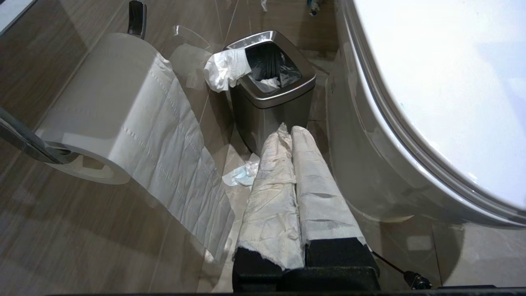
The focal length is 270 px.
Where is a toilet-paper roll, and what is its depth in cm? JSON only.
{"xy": [121, 119], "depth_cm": 18.1}
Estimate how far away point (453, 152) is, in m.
0.34
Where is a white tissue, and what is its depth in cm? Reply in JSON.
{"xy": [227, 67], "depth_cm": 63.3}
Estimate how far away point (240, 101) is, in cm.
67.4
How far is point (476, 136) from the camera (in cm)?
34.4
